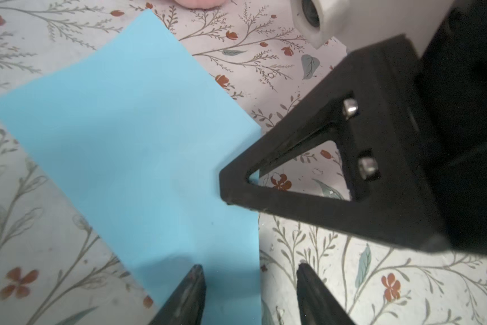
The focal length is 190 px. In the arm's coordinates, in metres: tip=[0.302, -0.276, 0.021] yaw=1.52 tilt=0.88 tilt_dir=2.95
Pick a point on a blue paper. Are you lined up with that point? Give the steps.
Blue paper: at (129, 139)
Going straight down, the gripper lands at: (246, 273)
Gap right in the picture ≈ -0.077 m
Gap up in the picture ≈ 0.073 m
Picture right, in the arm's axes = (cos(yaw), sin(yaw)) = (cos(1.52), sin(1.52)) = (0.051, 0.999)
Picture up, in the arm's axes = (-sin(yaw), cos(yaw)) = (-0.999, 0.051)
Move = gap right × picture right + gap up × picture up = -0.077 × (0.051, 0.999) + 0.073 × (-0.999, 0.051) = (-0.077, -0.073) m
New position = tip + move = (0.302, -0.276) + (-0.077, -0.073) = (0.225, -0.349) m
Distance to move = √((-0.077)² + (-0.073)²) = 0.106 m
Lined up (within 0.02 m)? 0.106 ≥ 0.02, so no
